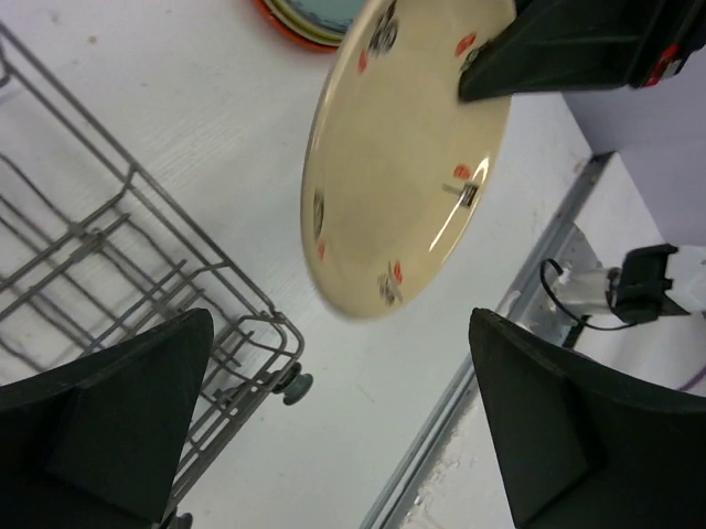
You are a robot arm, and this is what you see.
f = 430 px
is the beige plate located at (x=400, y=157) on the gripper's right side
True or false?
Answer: true
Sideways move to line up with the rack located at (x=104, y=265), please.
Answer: left 0.189 m
